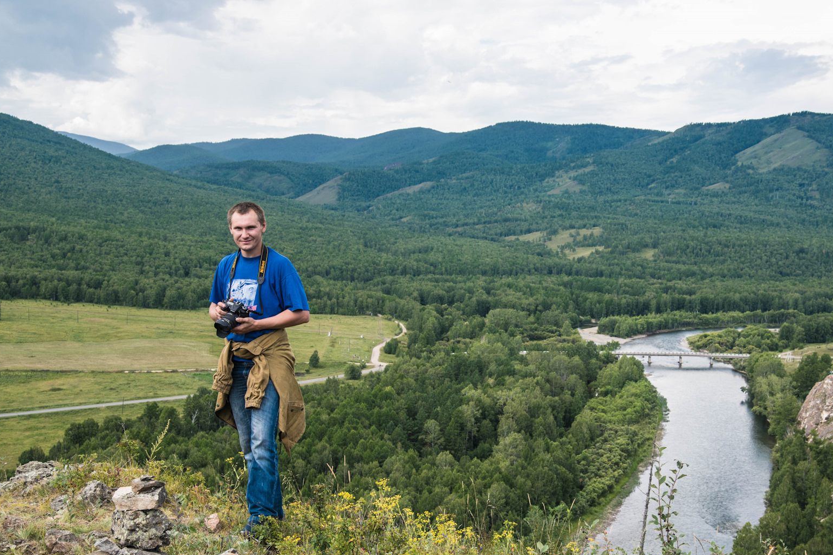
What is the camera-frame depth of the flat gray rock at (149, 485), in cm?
658.2
